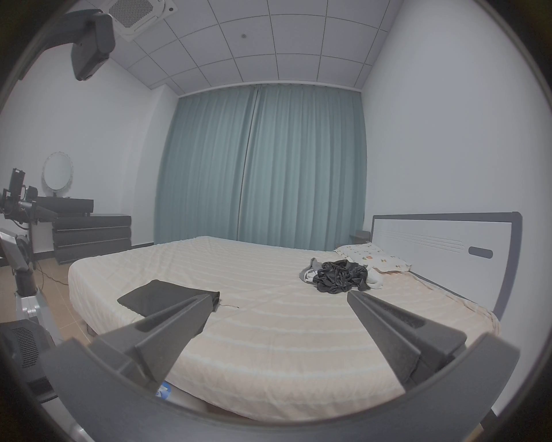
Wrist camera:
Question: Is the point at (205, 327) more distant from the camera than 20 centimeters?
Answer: Yes

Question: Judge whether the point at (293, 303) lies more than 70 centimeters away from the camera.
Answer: No

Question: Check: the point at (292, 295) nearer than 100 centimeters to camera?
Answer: Yes

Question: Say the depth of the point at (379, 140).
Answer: 143.5 centimeters

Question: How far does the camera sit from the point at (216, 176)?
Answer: 204.7 centimeters

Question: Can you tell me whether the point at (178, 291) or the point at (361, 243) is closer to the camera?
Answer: The point at (178, 291)

